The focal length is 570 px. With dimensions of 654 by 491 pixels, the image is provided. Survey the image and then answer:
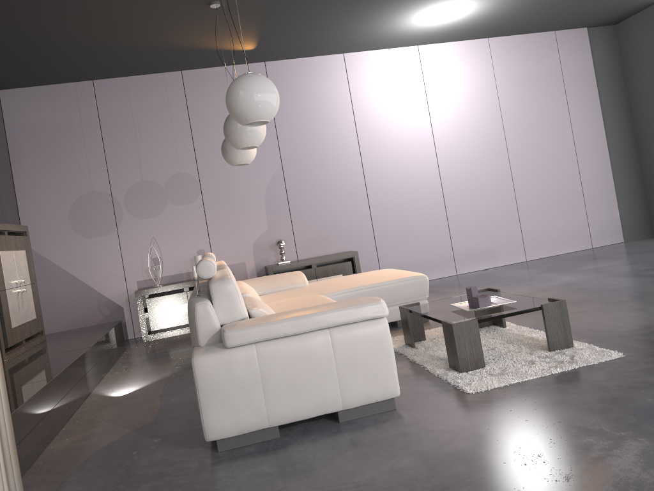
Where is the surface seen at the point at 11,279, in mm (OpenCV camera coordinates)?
(-2561, 499, 4587)

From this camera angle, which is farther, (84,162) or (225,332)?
(84,162)

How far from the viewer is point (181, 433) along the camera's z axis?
9.47 feet

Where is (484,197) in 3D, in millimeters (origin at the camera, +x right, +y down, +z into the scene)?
(2058, -265, 7394)

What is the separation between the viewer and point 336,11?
564cm

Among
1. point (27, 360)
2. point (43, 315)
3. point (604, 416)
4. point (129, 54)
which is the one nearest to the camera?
point (604, 416)

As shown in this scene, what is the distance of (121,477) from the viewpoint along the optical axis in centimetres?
244

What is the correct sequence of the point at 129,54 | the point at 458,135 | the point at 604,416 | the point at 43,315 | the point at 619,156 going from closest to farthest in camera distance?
the point at 604,416 < the point at 129,54 < the point at 43,315 < the point at 458,135 < the point at 619,156

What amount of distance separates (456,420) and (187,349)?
11.0ft

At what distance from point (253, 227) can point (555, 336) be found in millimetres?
4242

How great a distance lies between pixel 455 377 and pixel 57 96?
5.53 meters

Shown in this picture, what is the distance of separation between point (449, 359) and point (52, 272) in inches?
193

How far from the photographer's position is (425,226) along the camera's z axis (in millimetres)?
7214

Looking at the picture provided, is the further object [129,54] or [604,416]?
[129,54]

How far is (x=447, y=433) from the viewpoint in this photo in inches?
91.5

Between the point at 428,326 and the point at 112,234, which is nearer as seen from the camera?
the point at 428,326

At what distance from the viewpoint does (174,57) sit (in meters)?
6.18

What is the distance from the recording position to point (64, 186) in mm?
6393

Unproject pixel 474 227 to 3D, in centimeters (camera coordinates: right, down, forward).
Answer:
(192, 13, 735)

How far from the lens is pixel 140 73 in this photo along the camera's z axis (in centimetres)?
656

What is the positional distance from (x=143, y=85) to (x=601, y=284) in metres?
5.30

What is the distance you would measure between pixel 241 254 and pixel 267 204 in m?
0.68

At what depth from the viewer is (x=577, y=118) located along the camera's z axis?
771 centimetres
